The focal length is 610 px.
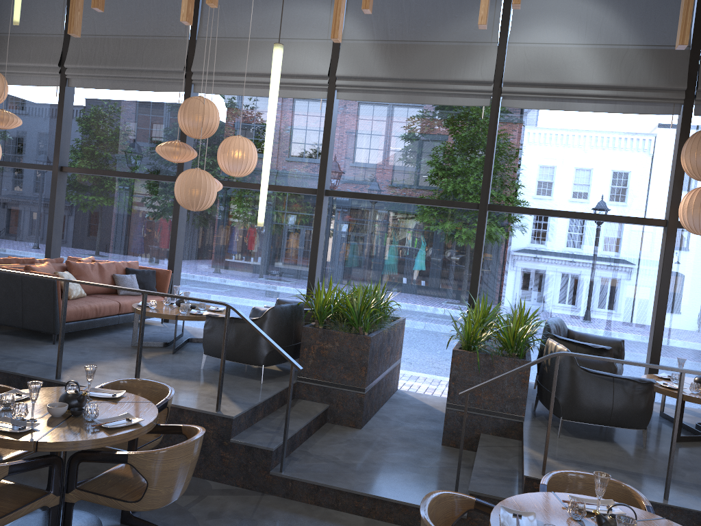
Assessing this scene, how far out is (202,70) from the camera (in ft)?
26.9

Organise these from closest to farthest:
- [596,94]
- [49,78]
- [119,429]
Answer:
[119,429]
[596,94]
[49,78]

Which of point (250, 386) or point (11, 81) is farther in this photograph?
point (11, 81)

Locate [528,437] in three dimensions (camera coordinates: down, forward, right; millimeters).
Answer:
(1420, 4948, 1448)

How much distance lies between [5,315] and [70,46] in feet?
14.4

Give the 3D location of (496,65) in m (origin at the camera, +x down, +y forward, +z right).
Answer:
(-2.35, 7.21, 1.74)

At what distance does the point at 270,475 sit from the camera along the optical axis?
15.1ft

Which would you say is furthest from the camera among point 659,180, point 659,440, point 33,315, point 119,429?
point 659,180

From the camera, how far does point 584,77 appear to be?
692 cm

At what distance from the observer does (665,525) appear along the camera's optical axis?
3.01 meters

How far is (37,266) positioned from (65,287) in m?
1.89

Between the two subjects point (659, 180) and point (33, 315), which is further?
point (659, 180)

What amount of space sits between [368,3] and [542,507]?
3789mm

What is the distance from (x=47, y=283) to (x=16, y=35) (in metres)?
4.94

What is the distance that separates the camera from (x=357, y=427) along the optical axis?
584 cm

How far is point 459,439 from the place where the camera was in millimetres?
5576

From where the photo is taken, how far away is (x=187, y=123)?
22.3 ft

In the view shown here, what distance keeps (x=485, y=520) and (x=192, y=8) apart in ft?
15.5

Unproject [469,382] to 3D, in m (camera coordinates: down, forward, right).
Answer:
(1.09, 5.54, 1.09)

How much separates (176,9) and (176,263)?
3.50 m

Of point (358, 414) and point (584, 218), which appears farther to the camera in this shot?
point (584, 218)

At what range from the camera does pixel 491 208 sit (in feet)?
23.9

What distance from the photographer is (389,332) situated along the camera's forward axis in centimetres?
665
